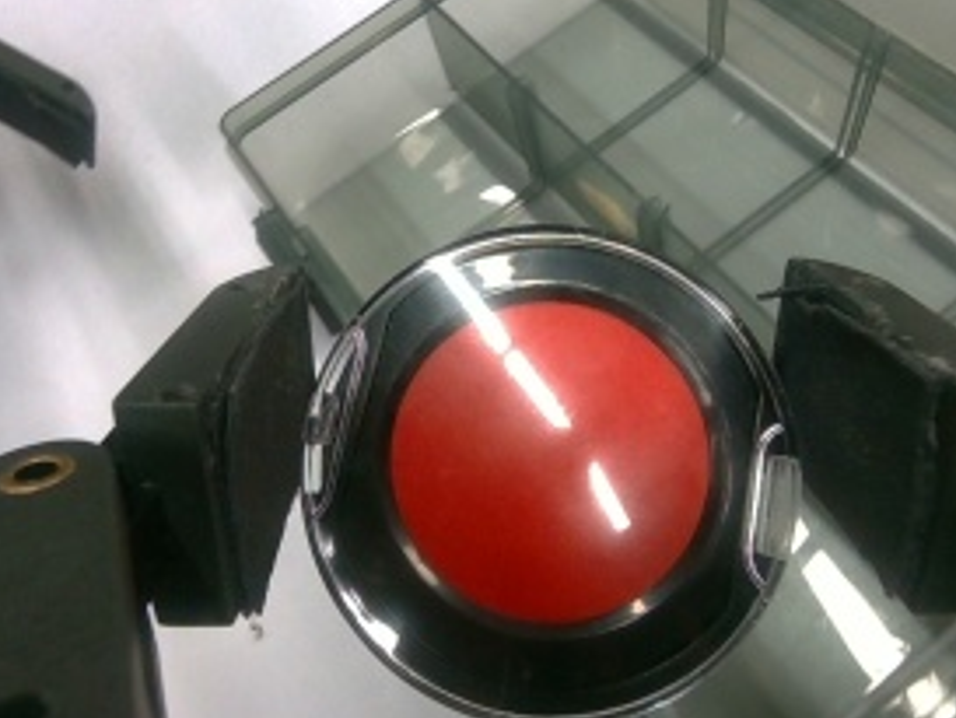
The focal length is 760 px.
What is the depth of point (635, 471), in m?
0.084
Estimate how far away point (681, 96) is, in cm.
21.8
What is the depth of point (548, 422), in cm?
8.5
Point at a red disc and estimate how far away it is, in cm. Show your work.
Location: (548, 429)
Edge pixels: (390, 462), (709, 462)
Size in pixels = 709 - 390 = 319 px
True size: about 3.6 cm
Distance = focal length * true size / size in pixels = 760 * 3.6 / 319 = 8.6 cm
